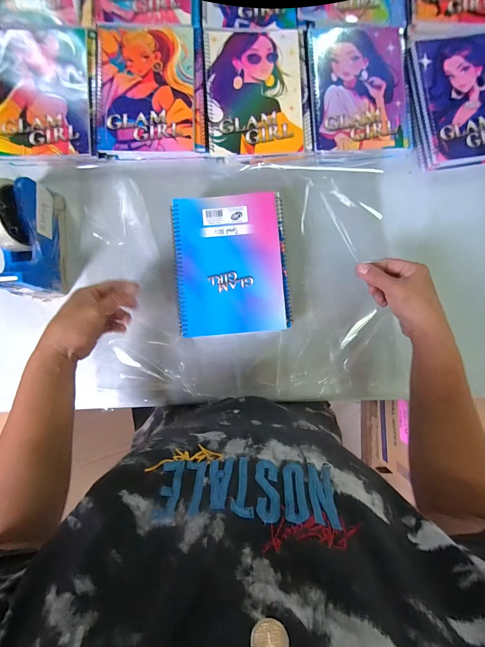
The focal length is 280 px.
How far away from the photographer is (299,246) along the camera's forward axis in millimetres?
461

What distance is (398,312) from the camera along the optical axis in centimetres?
33.8

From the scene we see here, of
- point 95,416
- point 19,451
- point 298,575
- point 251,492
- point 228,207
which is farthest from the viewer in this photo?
point 95,416

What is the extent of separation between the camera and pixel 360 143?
1.456 ft

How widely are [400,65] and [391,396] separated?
0.519 meters

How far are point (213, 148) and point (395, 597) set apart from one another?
521 millimetres

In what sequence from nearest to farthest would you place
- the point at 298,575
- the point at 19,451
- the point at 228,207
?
the point at 298,575 → the point at 19,451 → the point at 228,207

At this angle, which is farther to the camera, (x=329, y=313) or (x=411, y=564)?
(x=329, y=313)

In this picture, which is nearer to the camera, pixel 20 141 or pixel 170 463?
pixel 170 463

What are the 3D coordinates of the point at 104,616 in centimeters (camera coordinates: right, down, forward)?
(-6.9, 14.6, 14.2)

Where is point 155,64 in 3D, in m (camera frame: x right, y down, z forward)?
(-0.136, -0.402, 0.442)

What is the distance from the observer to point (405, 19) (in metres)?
0.451

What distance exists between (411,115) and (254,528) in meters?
0.593

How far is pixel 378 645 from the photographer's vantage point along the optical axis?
0.430ft

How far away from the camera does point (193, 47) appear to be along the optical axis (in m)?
0.444

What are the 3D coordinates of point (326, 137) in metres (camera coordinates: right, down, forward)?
(0.131, -0.290, 0.443)

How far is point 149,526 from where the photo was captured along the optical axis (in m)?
0.184

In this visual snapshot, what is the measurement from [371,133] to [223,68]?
0.826ft

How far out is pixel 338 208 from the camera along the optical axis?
462 mm

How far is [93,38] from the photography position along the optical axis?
439 millimetres

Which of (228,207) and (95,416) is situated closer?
(228,207)

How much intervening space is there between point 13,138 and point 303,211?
455mm

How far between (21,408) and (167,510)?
0.703ft
